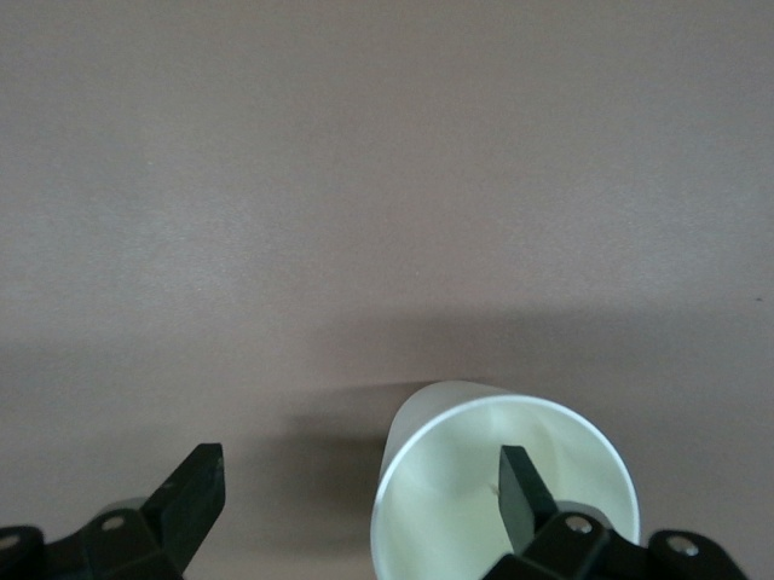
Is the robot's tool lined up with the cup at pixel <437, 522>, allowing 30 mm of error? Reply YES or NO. NO
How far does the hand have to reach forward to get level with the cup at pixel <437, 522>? The cup at pixel <437, 522> is 29 mm ahead.
